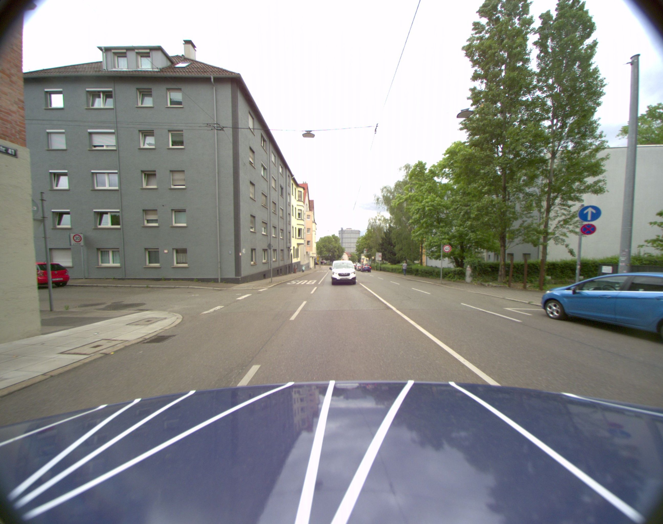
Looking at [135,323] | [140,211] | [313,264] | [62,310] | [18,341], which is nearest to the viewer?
[18,341]

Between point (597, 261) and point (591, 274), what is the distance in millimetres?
1165

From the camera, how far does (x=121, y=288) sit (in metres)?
14.1

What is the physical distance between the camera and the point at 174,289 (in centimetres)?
1403

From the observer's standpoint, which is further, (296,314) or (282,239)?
(282,239)

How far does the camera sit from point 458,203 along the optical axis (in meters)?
18.9

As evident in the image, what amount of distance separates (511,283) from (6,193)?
70.6 ft

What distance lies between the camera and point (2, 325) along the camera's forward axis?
4.50 metres

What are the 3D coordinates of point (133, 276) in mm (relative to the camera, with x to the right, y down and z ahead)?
(-13823, 829, 16130)

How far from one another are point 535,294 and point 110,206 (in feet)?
92.0

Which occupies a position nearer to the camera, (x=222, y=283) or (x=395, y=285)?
(x=222, y=283)

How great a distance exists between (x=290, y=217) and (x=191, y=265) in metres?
19.2

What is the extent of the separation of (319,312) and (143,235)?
15.2 meters

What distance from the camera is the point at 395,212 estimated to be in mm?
37219

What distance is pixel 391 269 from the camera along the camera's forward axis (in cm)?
4220

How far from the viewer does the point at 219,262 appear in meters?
15.9

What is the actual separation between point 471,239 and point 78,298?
28.6 meters

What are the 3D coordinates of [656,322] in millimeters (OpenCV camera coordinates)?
(6461, 1156, 4645)

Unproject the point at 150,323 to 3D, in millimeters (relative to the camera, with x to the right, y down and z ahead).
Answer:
(-5446, 1754, 6946)

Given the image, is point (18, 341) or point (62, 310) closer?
point (18, 341)

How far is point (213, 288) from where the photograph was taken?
47.5 feet

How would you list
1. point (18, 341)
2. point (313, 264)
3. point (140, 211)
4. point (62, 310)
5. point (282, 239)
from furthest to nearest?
point (313, 264) > point (282, 239) > point (140, 211) > point (62, 310) > point (18, 341)

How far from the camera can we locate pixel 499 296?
1325 cm
